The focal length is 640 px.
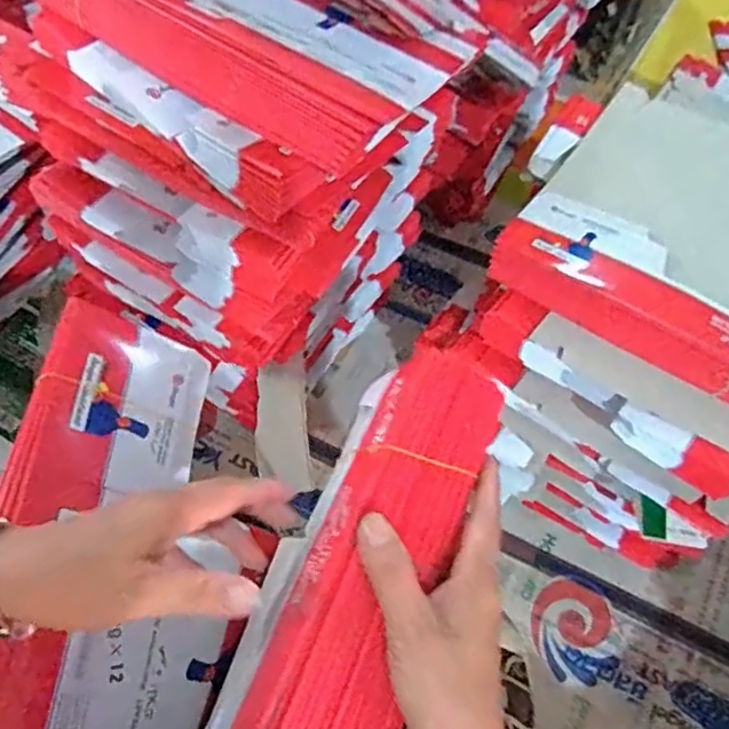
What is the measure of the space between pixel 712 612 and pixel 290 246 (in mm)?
716

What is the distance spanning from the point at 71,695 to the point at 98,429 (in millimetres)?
161

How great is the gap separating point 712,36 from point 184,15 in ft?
4.445

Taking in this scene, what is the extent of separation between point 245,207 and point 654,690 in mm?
755

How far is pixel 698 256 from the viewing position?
666mm

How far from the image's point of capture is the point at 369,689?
29.1cm

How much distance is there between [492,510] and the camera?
333mm

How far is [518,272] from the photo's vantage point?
647mm

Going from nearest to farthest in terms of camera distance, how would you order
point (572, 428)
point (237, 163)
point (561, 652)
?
1. point (237, 163)
2. point (572, 428)
3. point (561, 652)

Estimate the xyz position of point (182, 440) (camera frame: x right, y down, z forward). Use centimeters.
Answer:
(-13.1, 5.5, 45.2)

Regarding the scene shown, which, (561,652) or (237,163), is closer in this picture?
(237,163)

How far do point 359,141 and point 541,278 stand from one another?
0.222 meters

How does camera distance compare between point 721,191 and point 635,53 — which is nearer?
point 721,191

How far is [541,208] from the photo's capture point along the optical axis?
0.673 m

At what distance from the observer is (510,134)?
3.827 feet

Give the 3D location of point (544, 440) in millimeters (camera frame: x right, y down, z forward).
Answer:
(197, 86, 715)

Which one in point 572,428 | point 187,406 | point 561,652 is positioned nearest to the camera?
point 187,406

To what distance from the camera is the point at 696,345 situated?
57.6 cm

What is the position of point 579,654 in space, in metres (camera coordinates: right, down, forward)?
(0.277, 0.376, 0.809)

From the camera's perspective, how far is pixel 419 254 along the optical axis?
1.126 meters

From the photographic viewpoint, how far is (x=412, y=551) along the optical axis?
0.319 m

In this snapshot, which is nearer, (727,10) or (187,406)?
(187,406)

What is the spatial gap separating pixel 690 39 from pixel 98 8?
132.8 cm
